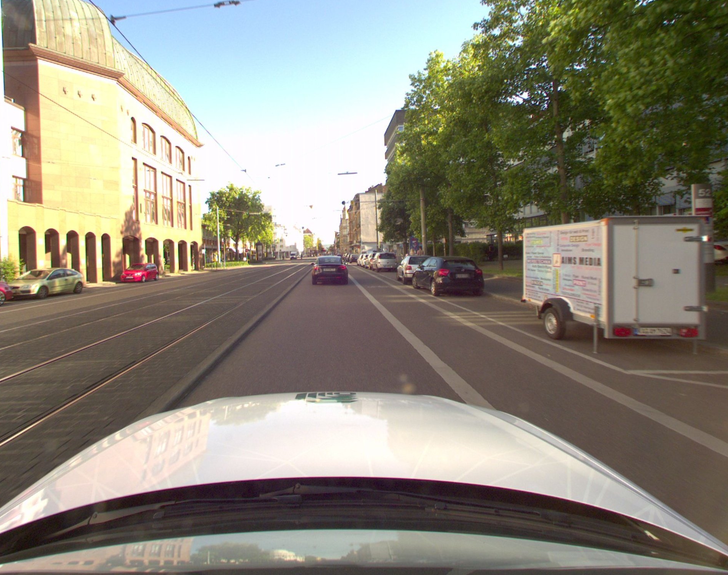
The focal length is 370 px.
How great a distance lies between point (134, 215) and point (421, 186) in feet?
80.5

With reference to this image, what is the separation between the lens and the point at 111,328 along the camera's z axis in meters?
7.75

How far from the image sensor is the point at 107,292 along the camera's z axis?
19.9m

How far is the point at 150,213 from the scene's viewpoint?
1279 inches

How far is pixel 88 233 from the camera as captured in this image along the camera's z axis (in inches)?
912

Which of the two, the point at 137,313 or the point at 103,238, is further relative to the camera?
the point at 103,238

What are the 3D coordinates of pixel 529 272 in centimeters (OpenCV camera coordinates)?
(342, -34, 829)

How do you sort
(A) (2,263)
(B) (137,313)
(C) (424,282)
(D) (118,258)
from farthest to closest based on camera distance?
(D) (118,258) → (A) (2,263) → (C) (424,282) → (B) (137,313)

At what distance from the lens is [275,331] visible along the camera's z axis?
756 centimetres

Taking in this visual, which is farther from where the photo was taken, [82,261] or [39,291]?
[82,261]

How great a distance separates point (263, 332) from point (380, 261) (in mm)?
23280

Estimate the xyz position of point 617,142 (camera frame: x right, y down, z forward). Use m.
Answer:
(7.15, -4.13, 11.18)

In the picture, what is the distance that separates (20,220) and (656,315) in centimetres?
2573

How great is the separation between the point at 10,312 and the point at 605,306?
17.6 meters

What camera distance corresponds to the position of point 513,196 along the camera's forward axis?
1559cm

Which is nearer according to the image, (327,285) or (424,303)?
(424,303)

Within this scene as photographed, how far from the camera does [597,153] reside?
11847mm

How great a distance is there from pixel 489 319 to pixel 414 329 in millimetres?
2247

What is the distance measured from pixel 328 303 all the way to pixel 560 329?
6742 mm

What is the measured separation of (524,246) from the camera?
838 centimetres

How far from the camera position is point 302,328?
7.93m

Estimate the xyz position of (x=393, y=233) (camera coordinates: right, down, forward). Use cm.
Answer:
(332, -649, 4531)

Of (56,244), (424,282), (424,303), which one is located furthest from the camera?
(56,244)
